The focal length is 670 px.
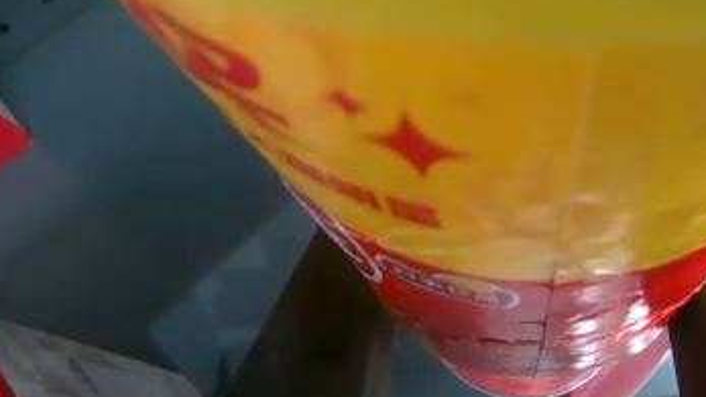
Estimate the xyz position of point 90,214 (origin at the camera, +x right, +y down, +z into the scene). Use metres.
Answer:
(-0.107, 0.007, 0.302)

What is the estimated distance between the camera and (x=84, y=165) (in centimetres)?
31.0

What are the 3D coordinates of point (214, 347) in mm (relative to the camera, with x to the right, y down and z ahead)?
(-51, 57, 268)

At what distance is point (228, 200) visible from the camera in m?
0.293

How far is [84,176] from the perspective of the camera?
309 mm

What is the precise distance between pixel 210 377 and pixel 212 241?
5.5 centimetres

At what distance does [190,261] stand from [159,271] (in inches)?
0.49

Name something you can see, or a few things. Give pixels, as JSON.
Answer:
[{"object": "can", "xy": [513, 131]}]

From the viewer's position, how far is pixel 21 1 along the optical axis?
1.030 feet

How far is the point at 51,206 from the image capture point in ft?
1.004

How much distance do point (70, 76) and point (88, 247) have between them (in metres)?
0.083

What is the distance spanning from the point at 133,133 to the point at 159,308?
0.264 feet

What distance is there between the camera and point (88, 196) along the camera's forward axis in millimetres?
305

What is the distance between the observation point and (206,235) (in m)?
0.289

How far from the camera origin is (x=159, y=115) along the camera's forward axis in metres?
0.314
